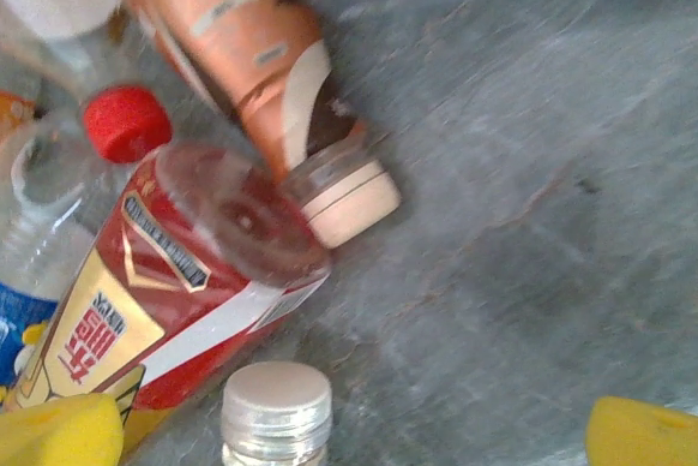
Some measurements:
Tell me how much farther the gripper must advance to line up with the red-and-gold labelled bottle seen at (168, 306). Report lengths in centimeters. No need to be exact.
5 centimetres
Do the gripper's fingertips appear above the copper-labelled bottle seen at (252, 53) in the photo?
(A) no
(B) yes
A
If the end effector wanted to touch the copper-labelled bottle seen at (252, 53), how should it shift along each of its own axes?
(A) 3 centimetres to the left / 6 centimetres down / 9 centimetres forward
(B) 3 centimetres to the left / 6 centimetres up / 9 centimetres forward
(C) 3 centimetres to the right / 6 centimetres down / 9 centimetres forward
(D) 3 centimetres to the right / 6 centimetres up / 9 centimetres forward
B
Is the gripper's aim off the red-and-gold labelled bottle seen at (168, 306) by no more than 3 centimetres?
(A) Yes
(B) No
B
